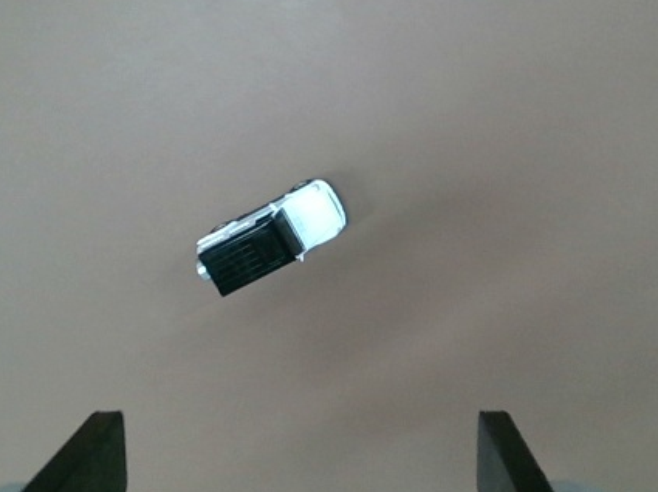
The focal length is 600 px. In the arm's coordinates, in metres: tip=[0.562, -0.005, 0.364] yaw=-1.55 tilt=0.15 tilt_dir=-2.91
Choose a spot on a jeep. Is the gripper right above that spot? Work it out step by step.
Jeep: pixel (271, 239)
Spot straight below the gripper: (314, 168)
Offset right in the picture ≈ -0.036 m
Offset up in the picture ≈ -0.049 m
Picture right, in the arm's axes = (cos(yaw), sin(yaw)) = (cos(-1.55), sin(-1.55)) = (0.021, -1.000)
Picture up, in the arm's axes = (-sin(yaw), cos(yaw)) = (1.000, 0.021)
Move = offset right · picture right + offset up · picture up = -0.036 · (0.021, -1.000) + (-0.049) · (1.000, 0.021) = (-0.050, 0.035) m
Goal = tip + move = (0.562, -0.005) + (-0.050, 0.035) = (0.512, 0.030) m
Distance to move = √((-0.050)² + 0.035²) = 0.061 m
Lined up (within 0.02 m)? 0.061 ≥ 0.02, so no
